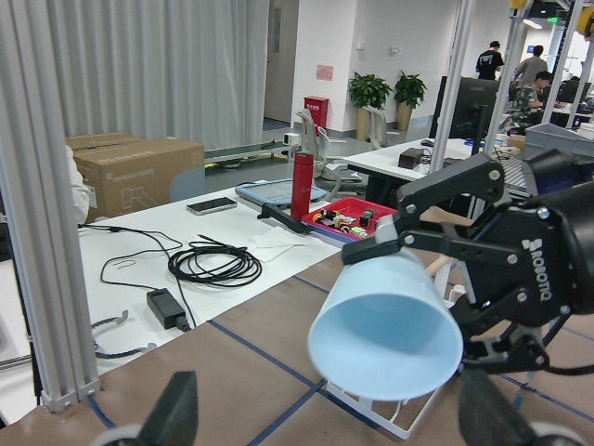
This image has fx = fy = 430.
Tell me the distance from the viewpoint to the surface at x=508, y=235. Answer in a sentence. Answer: I'd estimate 0.274 metres.
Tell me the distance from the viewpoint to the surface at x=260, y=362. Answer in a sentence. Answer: I'd estimate 0.681 metres.
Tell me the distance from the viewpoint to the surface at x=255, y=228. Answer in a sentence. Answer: I'd estimate 1.345 metres.
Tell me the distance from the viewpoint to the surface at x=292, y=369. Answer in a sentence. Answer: I'd estimate 0.675 metres.
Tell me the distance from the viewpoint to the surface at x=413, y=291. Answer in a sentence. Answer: I'd estimate 0.236 metres.
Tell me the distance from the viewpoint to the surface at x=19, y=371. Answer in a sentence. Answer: I'd estimate 0.711 metres.
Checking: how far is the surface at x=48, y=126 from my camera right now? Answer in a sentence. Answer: It's about 0.443 metres away.
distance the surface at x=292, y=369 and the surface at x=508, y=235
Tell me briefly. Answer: Looks like 0.479 metres.
